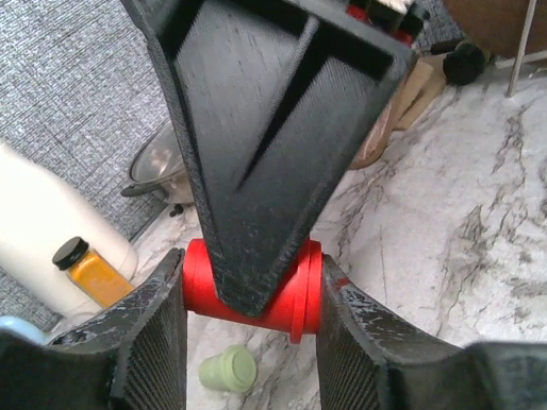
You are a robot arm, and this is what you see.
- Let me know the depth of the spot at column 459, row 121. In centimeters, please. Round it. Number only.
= 46
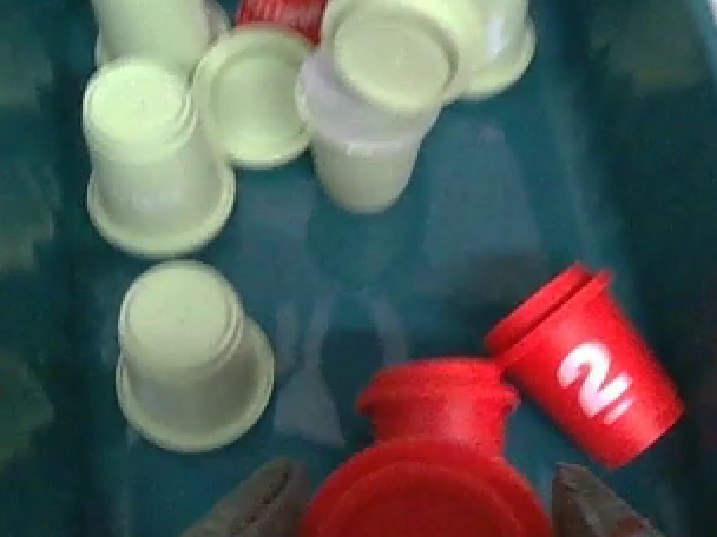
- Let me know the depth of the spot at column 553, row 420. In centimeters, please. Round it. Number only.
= 23
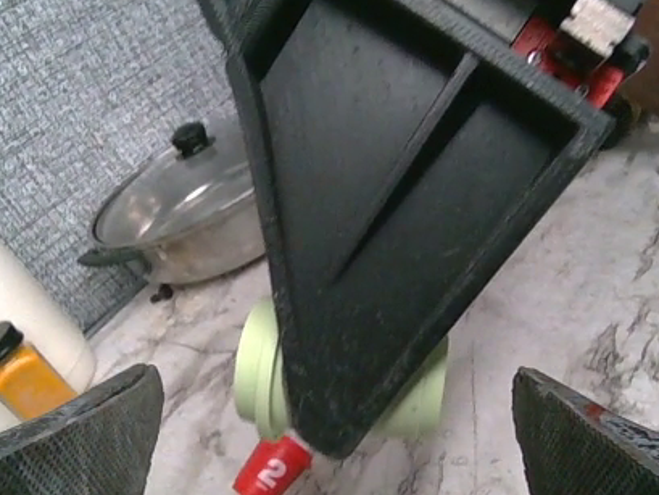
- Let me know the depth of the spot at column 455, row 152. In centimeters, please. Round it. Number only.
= 11
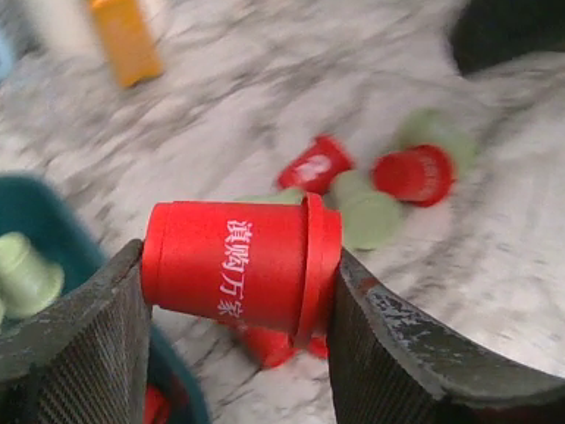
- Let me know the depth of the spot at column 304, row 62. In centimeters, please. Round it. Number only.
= 47
